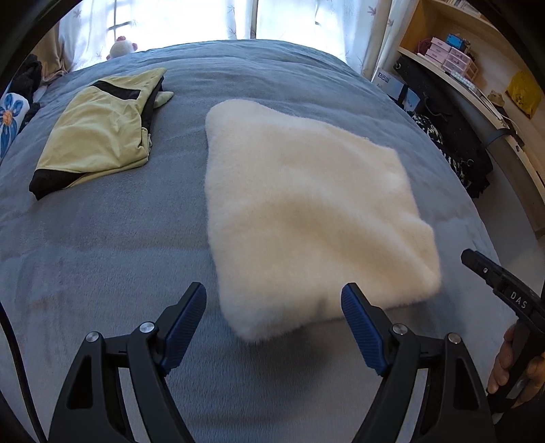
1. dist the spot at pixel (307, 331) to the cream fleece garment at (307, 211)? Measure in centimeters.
Approximately 12.3 centimeters
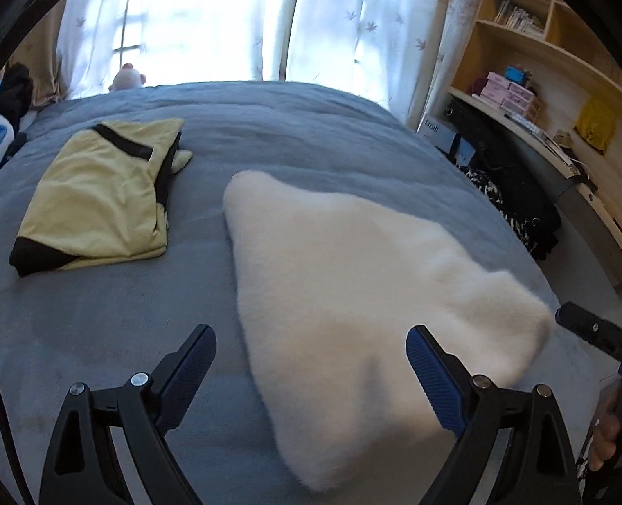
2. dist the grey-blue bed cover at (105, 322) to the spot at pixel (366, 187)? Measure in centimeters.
Approximately 46.8 centimeters
